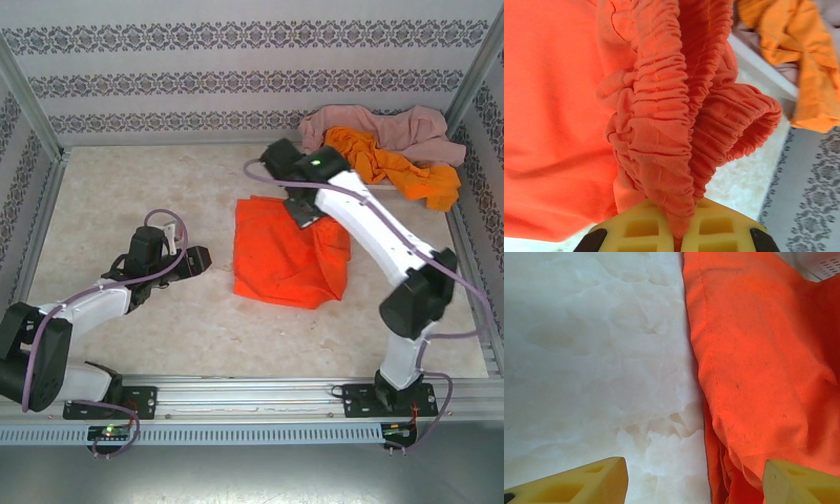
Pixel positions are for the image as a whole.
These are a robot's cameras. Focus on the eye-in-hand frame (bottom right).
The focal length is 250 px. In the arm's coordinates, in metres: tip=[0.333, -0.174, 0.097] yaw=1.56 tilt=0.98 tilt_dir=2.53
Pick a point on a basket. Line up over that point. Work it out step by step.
Basket: at (835, 253)
Where the gripper would land: (610, 464)
Error right in the image ≈ 0.261 m
Error up in the image ≈ 0.278 m
Image right, in the arm's axes = (cos(yaw), sin(yaw)) = (cos(1.56), sin(1.56)) = (0.011, 1.000)
Image up, in the arm's axes = (-sin(yaw), cos(yaw)) = (-1.000, 0.011)
Move = error right · image right + error up · image up = 0.261 · (0.011, 1.000) + 0.278 · (-1.000, 0.011) = (-0.275, 0.264) m
New position = tip + move = (0.333, -0.174) + (-0.275, 0.264) = (0.058, 0.090) m
Distance to move = √((-0.275)² + 0.264²) = 0.381 m
Lined up to begin with (within 0.02 m)? 0.381 ≥ 0.02, so no
